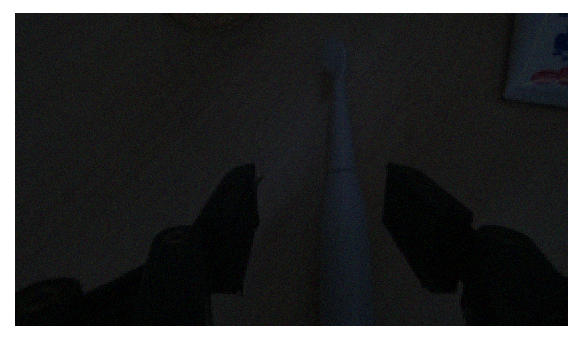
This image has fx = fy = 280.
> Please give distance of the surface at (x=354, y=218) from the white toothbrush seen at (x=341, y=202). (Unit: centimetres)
1.0
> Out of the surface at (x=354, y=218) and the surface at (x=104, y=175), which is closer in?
surface at (x=354, y=218)
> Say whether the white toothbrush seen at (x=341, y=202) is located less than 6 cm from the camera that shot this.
no
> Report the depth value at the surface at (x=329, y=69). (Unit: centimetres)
15.8
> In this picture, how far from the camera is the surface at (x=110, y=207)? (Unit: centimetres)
15.4
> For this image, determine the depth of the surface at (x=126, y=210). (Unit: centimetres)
15.4
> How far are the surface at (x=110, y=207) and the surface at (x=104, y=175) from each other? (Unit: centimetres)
1.9
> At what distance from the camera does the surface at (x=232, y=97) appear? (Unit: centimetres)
17.1
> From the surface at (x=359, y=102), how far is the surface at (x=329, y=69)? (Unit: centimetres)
2.9
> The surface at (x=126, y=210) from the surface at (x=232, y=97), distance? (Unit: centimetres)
8.8
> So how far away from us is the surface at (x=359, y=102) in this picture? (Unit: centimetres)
17.2
